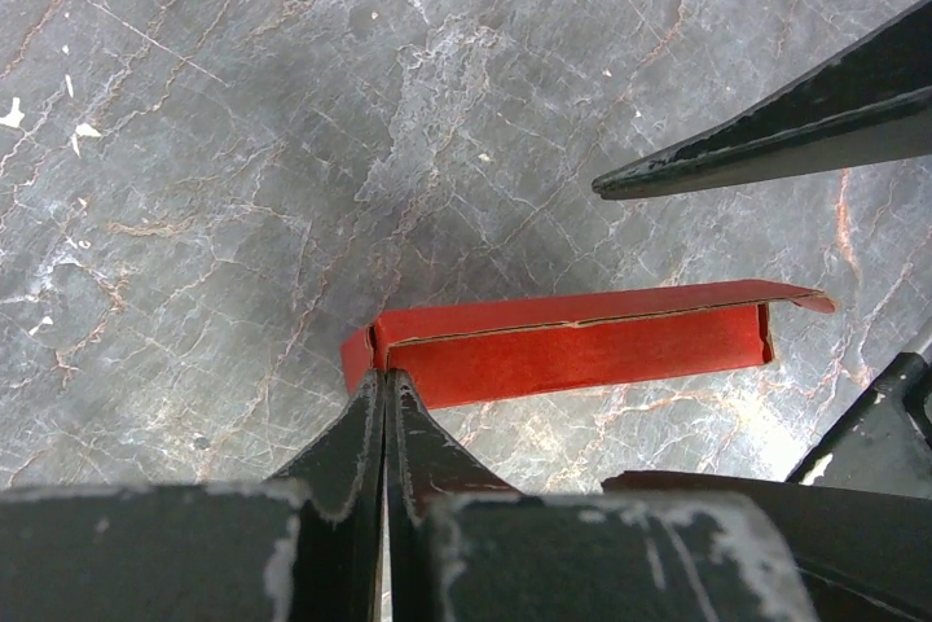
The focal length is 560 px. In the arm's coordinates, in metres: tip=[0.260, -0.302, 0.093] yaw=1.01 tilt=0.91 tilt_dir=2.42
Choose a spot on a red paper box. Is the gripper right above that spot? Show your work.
Red paper box: at (482, 350)
Spot straight below the gripper: (349, 362)
Error right in the image ≈ 0.027 m
Error up in the image ≈ 0.008 m
Image right, in the arm's axes = (cos(yaw), sin(yaw)) = (cos(1.01), sin(1.01)) = (0.532, 0.847)
Image up, in the arm's axes = (-sin(yaw), cos(yaw)) = (-0.847, 0.532)
Move = error right * image right + error up * image up = 0.027 * (0.532, 0.847) + 0.008 * (-0.847, 0.532) = (0.008, 0.027) m
Target = tip + move = (0.260, -0.302) + (0.008, 0.027) = (0.268, -0.275) m
Length of the move = sqrt(0.008^2 + 0.027^2) = 0.028 m
Lined up (within 0.02 m)? 0.028 >= 0.02, so no
